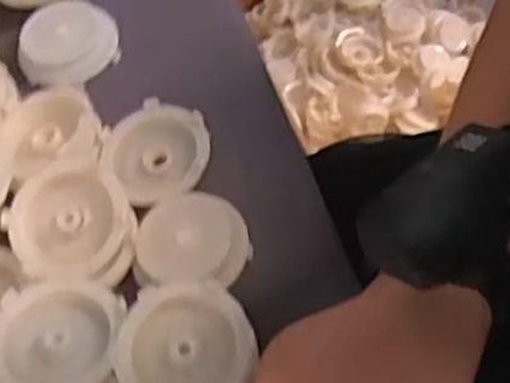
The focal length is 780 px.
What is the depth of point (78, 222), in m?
0.349
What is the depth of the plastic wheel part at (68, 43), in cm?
43.9
